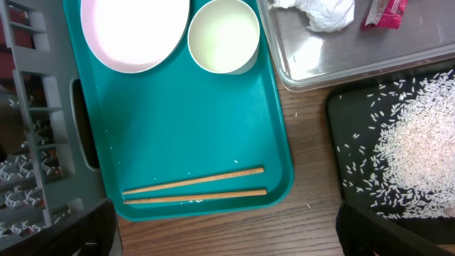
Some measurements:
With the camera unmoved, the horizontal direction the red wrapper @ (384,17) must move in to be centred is left.
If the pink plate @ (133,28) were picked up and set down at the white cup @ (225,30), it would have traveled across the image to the right.
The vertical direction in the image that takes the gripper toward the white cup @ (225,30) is up.
